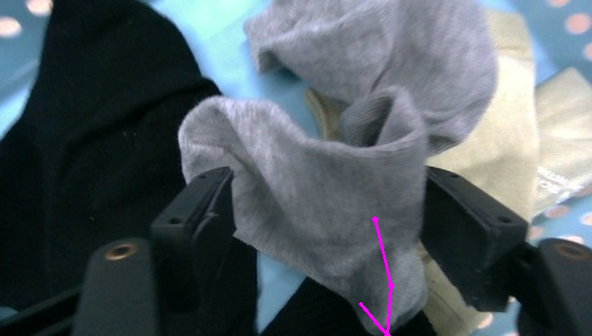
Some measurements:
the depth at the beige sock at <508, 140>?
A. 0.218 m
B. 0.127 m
B. 0.127 m
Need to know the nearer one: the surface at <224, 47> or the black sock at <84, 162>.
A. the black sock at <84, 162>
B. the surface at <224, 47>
A. the black sock at <84, 162>
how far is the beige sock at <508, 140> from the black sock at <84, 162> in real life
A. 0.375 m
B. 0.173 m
B. 0.173 m
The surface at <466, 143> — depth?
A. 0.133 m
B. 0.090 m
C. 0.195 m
A. 0.133 m
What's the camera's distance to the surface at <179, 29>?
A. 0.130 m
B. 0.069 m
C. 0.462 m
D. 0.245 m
A. 0.130 m
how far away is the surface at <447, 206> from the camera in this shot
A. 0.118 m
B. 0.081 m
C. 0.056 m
B. 0.081 m
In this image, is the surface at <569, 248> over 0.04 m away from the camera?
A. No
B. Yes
B. Yes
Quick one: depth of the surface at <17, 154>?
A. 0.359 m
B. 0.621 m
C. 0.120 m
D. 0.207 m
C. 0.120 m
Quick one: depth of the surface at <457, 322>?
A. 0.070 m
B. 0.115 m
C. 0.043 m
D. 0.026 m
B. 0.115 m
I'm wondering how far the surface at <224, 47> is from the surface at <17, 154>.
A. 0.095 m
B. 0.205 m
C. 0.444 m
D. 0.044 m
A. 0.095 m
